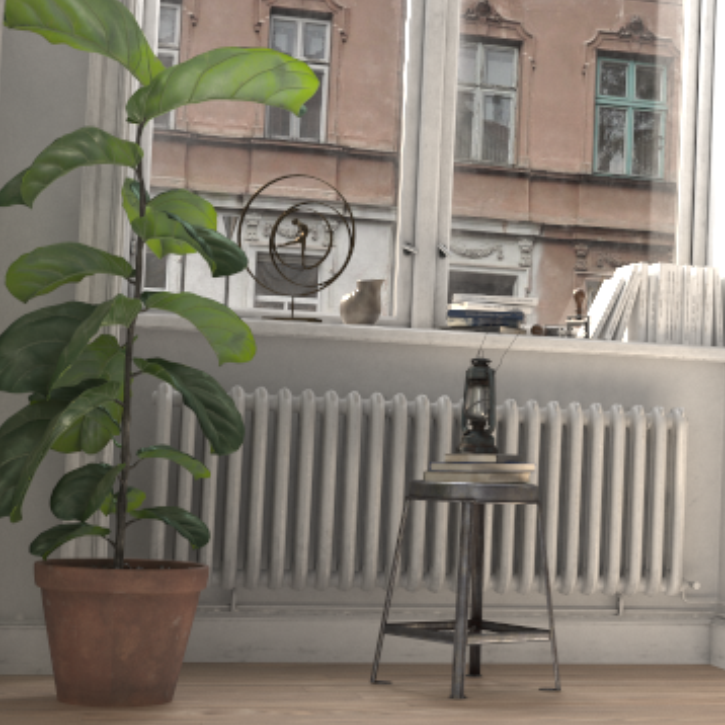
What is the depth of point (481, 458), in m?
4.673
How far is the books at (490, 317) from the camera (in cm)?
526.8
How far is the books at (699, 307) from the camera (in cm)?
550.2
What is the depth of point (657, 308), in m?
5.421
